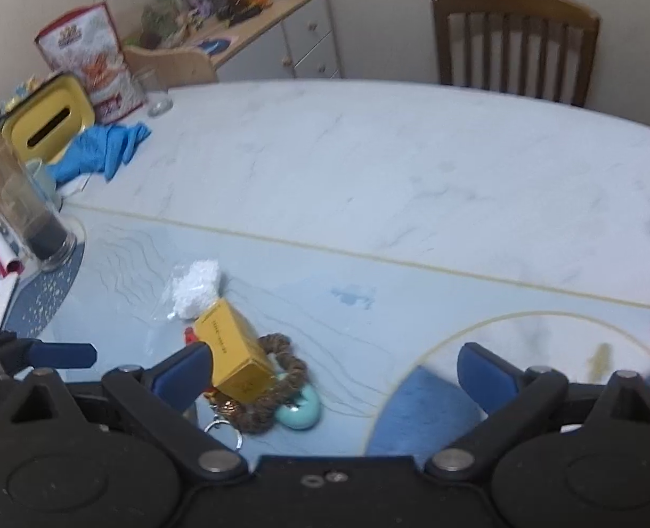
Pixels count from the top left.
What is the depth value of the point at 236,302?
326 mm

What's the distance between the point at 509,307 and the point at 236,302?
218 mm

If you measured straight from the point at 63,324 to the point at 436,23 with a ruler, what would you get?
1027 mm

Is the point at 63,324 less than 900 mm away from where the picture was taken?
Yes

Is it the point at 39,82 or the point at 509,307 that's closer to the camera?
The point at 509,307

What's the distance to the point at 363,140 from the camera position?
439 mm

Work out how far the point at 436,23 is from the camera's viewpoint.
866 mm

